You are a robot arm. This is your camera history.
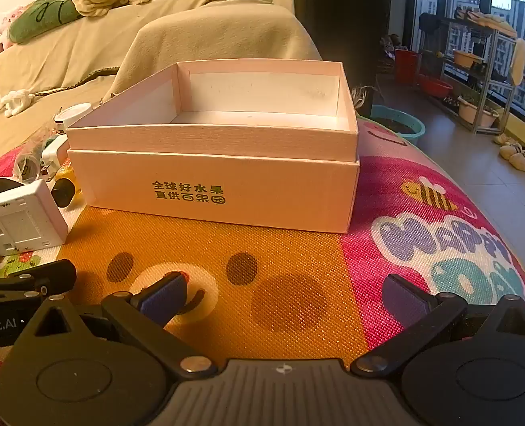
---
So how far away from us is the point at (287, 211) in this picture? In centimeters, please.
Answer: The range from the camera to the point at (287, 211) is 18.2 centimeters.
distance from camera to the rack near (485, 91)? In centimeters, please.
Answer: From where the picture was taken, the rack near (485, 91) is about 143.5 centimeters away.
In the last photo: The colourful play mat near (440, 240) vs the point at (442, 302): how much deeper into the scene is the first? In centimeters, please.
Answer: Along the depth axis, the colourful play mat near (440, 240) lies beyond the point at (442, 302) by 10.0 centimeters.
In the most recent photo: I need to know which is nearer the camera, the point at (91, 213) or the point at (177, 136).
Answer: When the point at (91, 213) and the point at (177, 136) are compared by distance to the camera, the closer is the point at (177, 136).
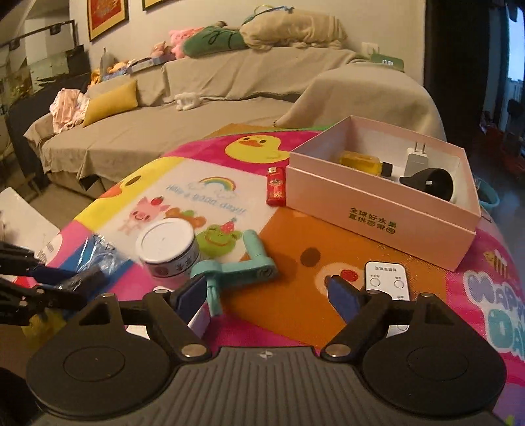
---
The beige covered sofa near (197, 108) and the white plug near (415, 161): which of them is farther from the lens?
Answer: Between the beige covered sofa near (197, 108) and the white plug near (415, 161), the one lying at greater depth is the beige covered sofa.
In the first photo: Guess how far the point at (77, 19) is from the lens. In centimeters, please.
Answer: The point at (77, 19) is at a depth of 80.4 centimeters.
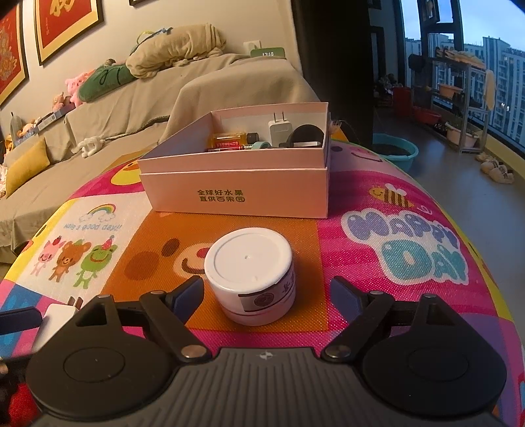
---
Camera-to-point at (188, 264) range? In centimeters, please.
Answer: The distance between the lens and the point at (188, 264) is 20.1 centimeters.
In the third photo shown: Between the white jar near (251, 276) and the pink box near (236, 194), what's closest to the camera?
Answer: The white jar near (251, 276) and the pink box near (236, 194) differ in depth, and the closer of them is the white jar.
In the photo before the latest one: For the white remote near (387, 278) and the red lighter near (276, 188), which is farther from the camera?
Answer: Seen from the camera, of the white remote near (387, 278) and the red lighter near (276, 188) the further one is the red lighter.
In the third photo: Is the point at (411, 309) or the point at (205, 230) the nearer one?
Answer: In the comparison between the point at (411, 309) and the point at (205, 230), the closer to the camera is the point at (411, 309).
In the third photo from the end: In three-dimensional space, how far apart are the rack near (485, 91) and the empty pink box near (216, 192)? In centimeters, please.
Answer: In the real scene, the rack near (485, 91) and the empty pink box near (216, 192) are separated by 209.8 centimeters, point to point.
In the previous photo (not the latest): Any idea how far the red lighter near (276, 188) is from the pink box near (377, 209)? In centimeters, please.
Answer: The red lighter near (276, 188) and the pink box near (377, 209) sit about 12.9 centimeters from each other.
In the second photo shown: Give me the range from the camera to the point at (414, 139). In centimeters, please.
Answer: From where the picture was taken, the point at (414, 139) is about 30.7 centimeters away.
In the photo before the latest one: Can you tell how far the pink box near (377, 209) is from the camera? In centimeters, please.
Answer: The z-distance from the camera to the pink box near (377, 209) is 20.8 centimeters.
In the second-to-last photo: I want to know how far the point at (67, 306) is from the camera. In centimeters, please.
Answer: The distance between the lens and the point at (67, 306) is 15.2 centimeters.
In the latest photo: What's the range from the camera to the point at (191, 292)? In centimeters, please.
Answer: The distance between the lens and the point at (191, 292) is 11.2 centimeters.
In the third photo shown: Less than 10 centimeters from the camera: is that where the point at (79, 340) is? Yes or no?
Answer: yes
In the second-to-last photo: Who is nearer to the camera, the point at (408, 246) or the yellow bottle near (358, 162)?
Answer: Of the two, the point at (408, 246) and the yellow bottle near (358, 162), the one nearest the camera is the point at (408, 246).
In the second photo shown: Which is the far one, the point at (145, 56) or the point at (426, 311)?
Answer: From the camera's viewpoint, the farther of the point at (145, 56) and the point at (426, 311) is the point at (145, 56).
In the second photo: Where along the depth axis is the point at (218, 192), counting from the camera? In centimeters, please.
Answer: From the lens, the point at (218, 192) is about 31.2 centimeters away.
